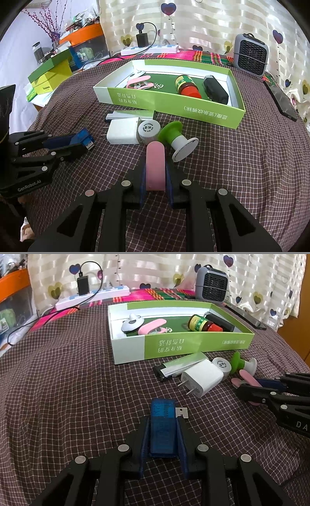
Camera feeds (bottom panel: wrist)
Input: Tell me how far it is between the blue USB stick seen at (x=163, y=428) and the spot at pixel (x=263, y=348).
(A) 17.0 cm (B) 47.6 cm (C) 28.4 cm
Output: C
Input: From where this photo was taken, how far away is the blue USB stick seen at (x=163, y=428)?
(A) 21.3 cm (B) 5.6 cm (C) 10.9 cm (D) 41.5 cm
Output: C
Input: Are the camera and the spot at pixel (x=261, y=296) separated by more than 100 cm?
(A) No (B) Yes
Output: A
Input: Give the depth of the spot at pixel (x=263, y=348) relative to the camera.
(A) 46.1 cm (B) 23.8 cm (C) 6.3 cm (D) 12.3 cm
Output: B
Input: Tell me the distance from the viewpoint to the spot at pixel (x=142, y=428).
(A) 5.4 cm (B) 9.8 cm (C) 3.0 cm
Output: B
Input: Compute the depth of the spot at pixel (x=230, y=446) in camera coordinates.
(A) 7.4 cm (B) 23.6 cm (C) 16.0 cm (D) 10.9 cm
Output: D
